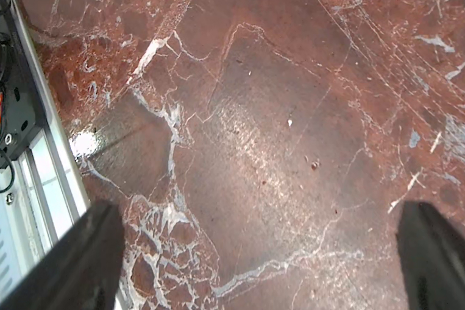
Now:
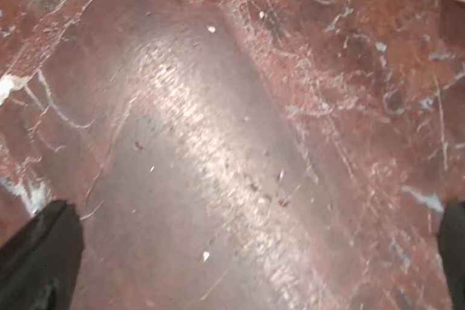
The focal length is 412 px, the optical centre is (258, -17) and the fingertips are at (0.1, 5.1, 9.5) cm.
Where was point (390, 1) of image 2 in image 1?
out of view
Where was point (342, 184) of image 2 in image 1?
[375, 47]
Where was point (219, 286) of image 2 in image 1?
[301, 141]
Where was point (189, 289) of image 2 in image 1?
[281, 148]
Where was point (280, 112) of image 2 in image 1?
[328, 12]
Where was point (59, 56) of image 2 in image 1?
[186, 19]
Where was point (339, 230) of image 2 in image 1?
[377, 78]
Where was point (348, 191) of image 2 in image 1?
[380, 50]
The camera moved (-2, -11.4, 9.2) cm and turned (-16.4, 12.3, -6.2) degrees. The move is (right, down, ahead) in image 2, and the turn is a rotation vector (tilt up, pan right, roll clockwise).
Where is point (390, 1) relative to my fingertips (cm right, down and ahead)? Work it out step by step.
Match in image 1: out of view, so can't triangulate
Depth: about 17.5 cm
Right of the camera = (x - centre x) * depth / focal length = (390 - 258) * 17.5 / 412 = 5.6 cm
Down from the camera = (y - centre y) * depth / focal length = (1 - (-17)) * 17.5 / 412 = 0.8 cm
Offset = (right, down, depth) - fingertips = (5.6, 0.8, 17.5) - (0.1, 5.1, 9.5) = (5.5, -4.3, 8.0) cm
If I closed now, would that point be between the fingertips? no
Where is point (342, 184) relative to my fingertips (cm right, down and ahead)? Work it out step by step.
Match in image 1: (375, 47)
Lens distortion: small
Corrected for the turn = (375, 47) rotated by (16.4, -12.3, 6.2) degrees = (282, -65)
Parallax in y = -65 - 184 = -249 px
Pixels from centre = -65 - (-17) = -48 px
Depth = (focal length * move down - pixels from centre * move ahead) / parallax = (412 * (-11.4) - (-48) * 9.2) / (-249) = (-4696.8 - (-441.6)) / (-249) = -4255.2 / (-249) = 17.1 cm
Right of the camera: about 3.5 cm
Down from the camera: about 7.8 cm
Offset = (right, down, depth) - fingertips = (3.5, 7.8, 17.1) - (0.1, 5.1, 9.5) = (3.4, 2.7, 7.6) cm
If I closed now, would that point be between the fingertips? no
